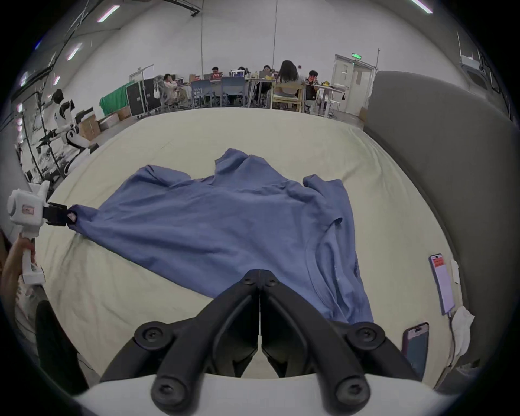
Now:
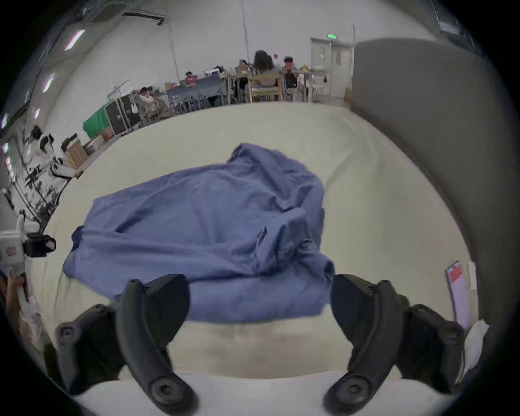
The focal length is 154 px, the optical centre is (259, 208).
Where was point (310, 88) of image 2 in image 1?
[328, 103]
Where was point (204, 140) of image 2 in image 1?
[241, 134]
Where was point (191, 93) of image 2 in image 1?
[214, 89]
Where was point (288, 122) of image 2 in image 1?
[310, 132]
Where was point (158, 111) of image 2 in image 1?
[178, 100]
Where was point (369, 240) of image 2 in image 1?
[367, 220]
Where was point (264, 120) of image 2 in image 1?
[291, 127]
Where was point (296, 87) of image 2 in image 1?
[315, 100]
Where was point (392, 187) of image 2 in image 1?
[387, 192]
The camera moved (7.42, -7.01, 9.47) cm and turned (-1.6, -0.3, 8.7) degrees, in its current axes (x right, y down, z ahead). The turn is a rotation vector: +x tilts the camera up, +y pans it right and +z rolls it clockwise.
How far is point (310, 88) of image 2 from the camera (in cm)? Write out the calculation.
Match in image 1: (328, 103)
Lens distortion: too large to triangulate
Depth by eye ≈ 206.3 cm
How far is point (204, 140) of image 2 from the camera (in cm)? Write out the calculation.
Match in image 1: (241, 134)
Lens distortion: too large to triangulate
Depth by eye ≈ 48.8 cm
